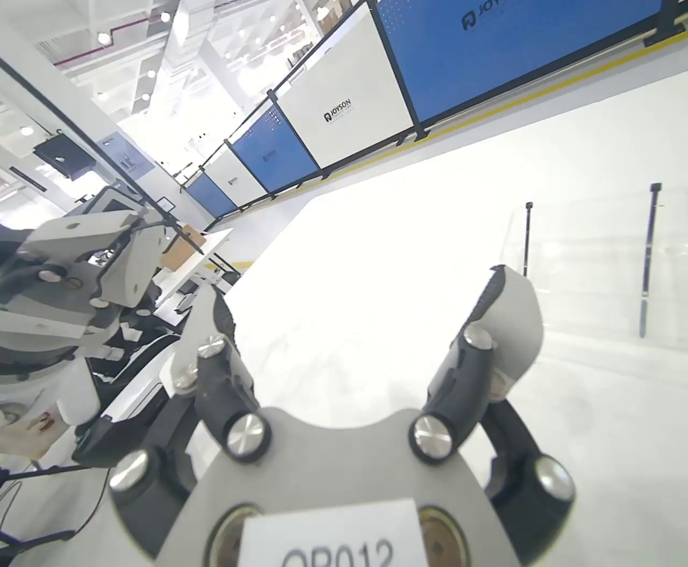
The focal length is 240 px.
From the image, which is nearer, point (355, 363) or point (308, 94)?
point (355, 363)

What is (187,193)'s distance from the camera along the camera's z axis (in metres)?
3.976

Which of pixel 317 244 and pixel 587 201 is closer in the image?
pixel 587 201

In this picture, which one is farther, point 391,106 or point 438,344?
point 391,106

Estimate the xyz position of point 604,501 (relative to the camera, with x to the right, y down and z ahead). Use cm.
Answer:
(11.6, 11.1, 11.1)

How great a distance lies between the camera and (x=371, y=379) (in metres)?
0.229

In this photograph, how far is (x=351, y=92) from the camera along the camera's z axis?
2234 millimetres

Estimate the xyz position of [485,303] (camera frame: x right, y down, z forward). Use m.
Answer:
(0.045, 0.013, 0.084)

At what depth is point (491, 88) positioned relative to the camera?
1.775m

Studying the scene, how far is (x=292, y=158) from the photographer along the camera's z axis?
3135 mm

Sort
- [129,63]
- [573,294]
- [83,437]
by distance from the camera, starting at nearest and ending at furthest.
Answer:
[573,294] < [83,437] < [129,63]

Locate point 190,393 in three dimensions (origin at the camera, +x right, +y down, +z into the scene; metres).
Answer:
(-0.053, 0.040, 0.076)

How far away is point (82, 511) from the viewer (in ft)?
4.576

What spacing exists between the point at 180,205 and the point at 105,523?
385.7 cm

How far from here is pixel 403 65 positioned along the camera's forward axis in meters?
1.896

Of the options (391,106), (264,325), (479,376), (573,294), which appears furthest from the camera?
(391,106)

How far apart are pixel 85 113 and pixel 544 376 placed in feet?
16.082

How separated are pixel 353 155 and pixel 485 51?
4.826 feet

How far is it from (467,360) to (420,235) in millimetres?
275

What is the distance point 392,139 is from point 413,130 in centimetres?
23.3

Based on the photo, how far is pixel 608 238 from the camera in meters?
0.193

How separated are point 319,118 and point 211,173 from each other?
2.416 meters

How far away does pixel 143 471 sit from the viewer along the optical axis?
0.057 meters
